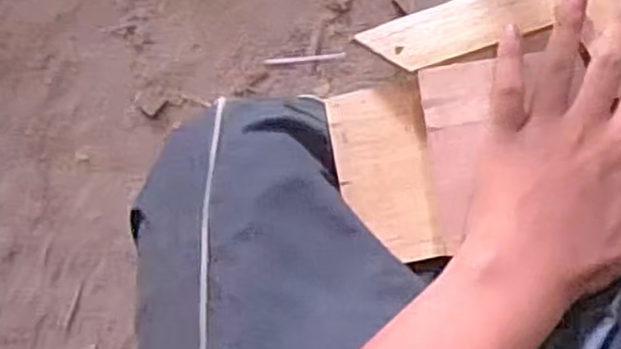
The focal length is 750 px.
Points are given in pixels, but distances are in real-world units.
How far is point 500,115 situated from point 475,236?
73 millimetres

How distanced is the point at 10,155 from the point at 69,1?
195mm

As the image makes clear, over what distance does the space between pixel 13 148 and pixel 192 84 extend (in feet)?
0.736

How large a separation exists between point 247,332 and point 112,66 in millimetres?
595

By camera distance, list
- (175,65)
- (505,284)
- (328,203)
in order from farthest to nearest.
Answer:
(175,65), (328,203), (505,284)

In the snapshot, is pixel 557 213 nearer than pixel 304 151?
Yes

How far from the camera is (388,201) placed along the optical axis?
1.510 ft

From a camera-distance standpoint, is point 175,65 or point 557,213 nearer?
point 557,213

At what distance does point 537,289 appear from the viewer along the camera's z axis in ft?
1.183

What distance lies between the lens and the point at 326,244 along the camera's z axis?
41.2cm

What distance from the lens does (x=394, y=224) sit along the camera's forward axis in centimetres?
45.9

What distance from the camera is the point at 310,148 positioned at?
0.458m

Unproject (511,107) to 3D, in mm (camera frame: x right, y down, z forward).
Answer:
(111, -37, 401)

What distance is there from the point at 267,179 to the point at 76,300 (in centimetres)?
57.2

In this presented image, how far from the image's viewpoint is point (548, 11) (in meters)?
0.428

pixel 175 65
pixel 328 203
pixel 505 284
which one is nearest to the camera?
pixel 505 284

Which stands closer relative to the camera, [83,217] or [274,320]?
[274,320]

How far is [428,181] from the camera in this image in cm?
45.9

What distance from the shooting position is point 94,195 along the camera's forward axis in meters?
0.921

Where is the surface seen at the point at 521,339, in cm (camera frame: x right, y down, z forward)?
(10.1, 7.9, 35.4)

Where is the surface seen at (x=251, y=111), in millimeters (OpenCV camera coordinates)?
(-36, -39, 465)

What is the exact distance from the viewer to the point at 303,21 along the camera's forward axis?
0.901 meters

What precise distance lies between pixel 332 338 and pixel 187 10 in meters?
0.600
